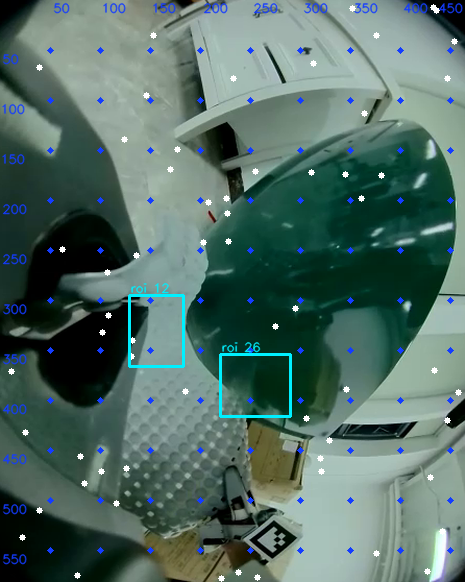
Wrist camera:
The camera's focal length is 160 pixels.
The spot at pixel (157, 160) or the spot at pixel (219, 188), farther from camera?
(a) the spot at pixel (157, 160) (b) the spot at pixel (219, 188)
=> (b)
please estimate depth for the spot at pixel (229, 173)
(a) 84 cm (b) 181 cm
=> (a)
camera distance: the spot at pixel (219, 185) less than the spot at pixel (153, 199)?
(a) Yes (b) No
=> (b)
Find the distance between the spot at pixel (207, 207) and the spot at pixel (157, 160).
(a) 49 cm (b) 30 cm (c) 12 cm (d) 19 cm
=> (b)
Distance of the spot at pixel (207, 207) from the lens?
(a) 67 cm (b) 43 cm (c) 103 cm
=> (a)
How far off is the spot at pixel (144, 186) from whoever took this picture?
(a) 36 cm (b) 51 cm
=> (a)
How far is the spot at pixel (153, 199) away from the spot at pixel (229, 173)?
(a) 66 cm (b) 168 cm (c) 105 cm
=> (a)
